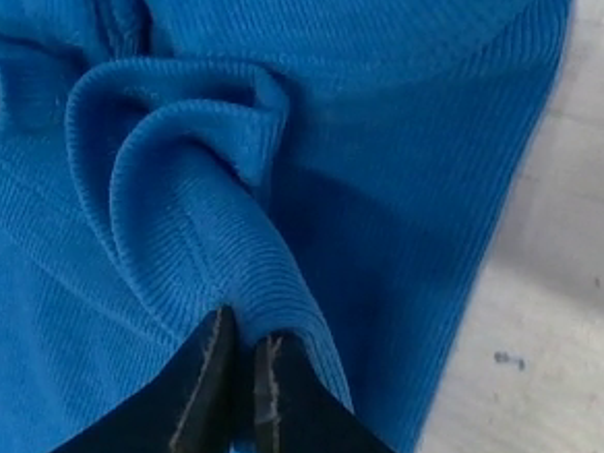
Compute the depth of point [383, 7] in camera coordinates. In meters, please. 0.143
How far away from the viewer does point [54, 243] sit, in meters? 0.199
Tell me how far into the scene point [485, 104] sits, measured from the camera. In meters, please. 0.155
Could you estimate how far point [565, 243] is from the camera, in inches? 6.3
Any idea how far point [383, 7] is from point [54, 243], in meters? 0.103
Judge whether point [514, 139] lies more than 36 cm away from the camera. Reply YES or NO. NO
